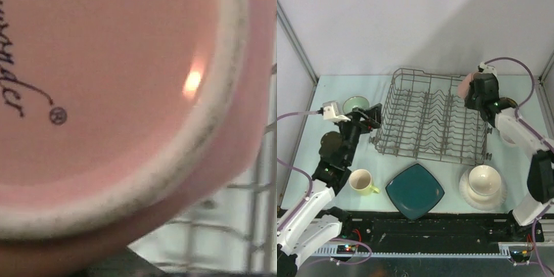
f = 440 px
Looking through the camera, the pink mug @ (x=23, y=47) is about 60 millimeters away.
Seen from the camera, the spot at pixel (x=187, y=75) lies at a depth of 66 millimeters.
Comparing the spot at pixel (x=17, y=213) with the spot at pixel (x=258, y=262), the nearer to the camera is the spot at pixel (x=17, y=213).
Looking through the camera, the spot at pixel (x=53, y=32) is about 61 millimeters away.
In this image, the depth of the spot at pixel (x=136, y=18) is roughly 64 millimeters.
